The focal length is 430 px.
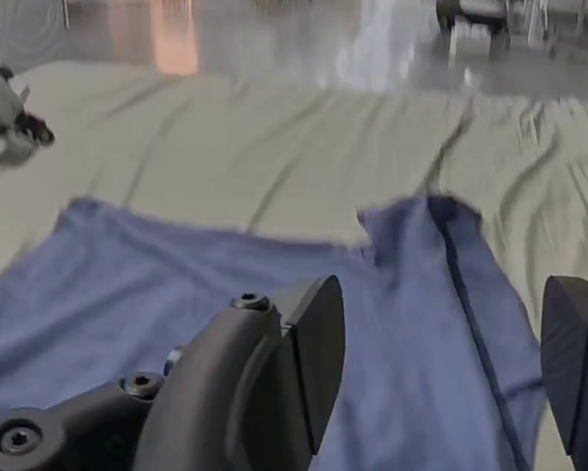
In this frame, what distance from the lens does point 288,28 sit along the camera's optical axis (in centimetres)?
399.8

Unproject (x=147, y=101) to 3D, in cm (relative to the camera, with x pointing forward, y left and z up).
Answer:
(99.0, 36.8, 29.3)

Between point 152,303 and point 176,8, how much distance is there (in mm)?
5557

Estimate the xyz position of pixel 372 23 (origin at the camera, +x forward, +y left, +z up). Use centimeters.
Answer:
(402.1, -74.8, 218.5)

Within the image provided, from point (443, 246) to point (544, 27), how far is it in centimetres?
418.7

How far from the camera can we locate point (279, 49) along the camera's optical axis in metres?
3.443

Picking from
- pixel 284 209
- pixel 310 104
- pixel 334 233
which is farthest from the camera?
pixel 310 104

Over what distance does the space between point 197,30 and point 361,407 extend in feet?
14.659

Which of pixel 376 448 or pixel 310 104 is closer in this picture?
pixel 376 448

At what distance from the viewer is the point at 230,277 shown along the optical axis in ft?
1.704

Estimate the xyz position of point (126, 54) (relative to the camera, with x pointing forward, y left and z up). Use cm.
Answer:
(351.4, 158.9, 145.1)

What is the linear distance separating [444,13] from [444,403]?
4.012m

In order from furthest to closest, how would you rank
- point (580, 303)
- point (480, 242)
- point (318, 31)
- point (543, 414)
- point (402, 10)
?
1. point (402, 10)
2. point (318, 31)
3. point (480, 242)
4. point (543, 414)
5. point (580, 303)

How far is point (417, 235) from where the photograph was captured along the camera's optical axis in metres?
0.504

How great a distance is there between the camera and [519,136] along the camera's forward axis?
746mm

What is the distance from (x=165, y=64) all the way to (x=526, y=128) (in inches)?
123.04

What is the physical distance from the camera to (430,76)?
8.727 feet

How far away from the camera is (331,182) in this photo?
67.3 centimetres

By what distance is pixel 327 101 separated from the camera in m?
0.952

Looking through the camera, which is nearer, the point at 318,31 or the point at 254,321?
the point at 254,321

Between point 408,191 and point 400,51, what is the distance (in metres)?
3.029

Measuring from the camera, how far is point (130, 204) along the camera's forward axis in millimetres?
645

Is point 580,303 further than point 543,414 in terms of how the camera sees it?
No
